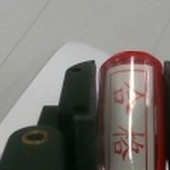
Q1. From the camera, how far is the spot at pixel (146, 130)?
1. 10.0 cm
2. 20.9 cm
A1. 1.

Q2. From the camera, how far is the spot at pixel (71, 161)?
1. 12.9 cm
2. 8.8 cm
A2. 2.

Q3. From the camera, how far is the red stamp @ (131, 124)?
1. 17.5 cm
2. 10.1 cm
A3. 2.

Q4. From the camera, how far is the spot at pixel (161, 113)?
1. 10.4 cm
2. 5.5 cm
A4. 1.

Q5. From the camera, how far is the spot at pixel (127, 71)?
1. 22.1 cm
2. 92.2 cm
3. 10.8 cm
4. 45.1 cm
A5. 3.

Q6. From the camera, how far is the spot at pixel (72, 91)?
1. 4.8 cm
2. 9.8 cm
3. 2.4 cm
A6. 2.

